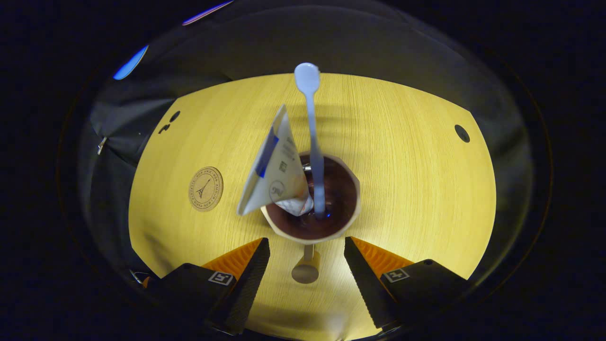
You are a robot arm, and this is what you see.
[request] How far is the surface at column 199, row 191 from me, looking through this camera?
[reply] around 239 mm
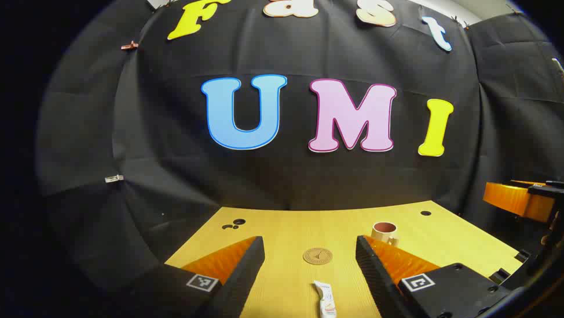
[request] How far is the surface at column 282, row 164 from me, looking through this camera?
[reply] around 758 mm
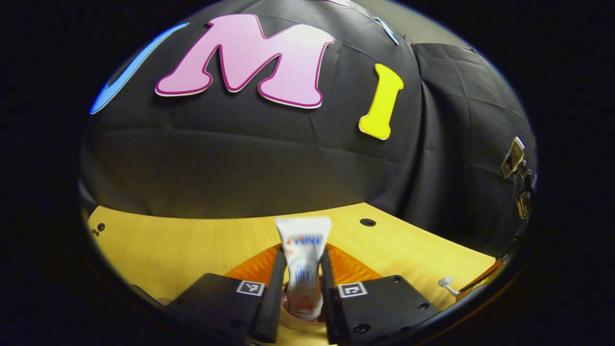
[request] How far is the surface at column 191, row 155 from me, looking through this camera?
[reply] around 246 mm
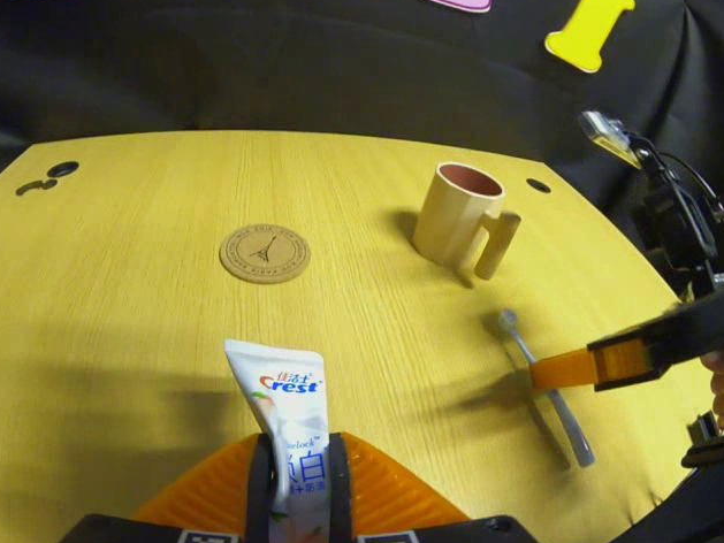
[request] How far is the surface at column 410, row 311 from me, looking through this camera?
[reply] around 348 mm
